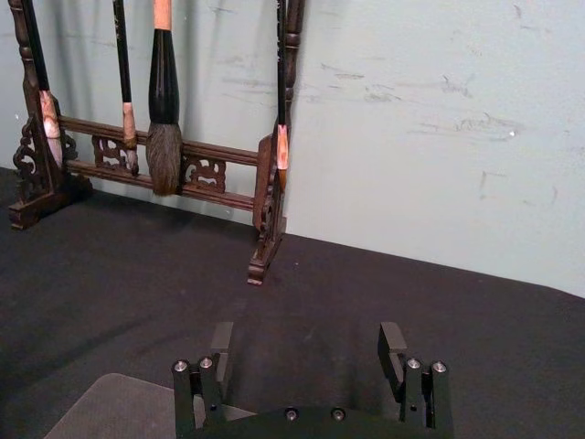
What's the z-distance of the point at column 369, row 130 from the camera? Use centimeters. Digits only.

33.8

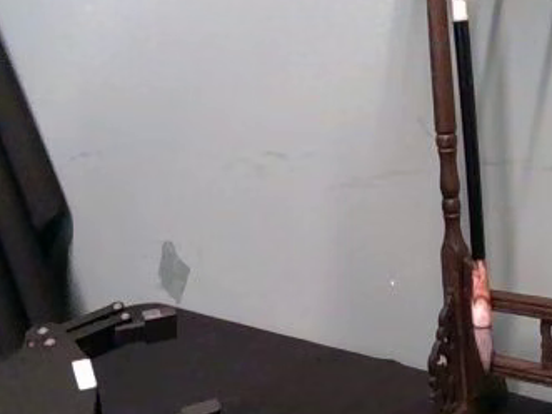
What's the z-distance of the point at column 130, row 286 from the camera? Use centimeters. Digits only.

86.7

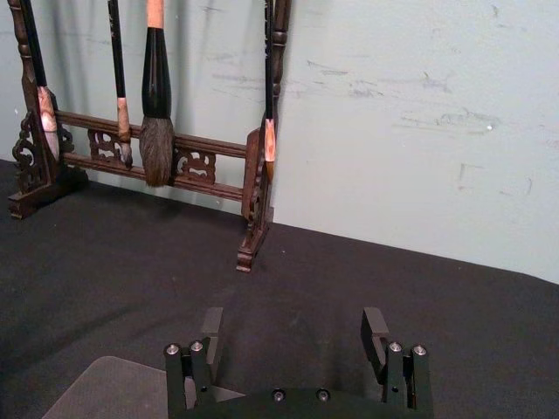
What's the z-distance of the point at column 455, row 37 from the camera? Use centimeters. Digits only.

28.6

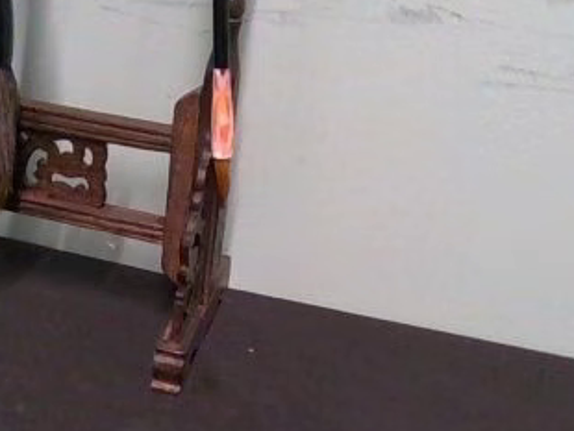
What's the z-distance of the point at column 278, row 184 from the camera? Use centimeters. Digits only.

37.7

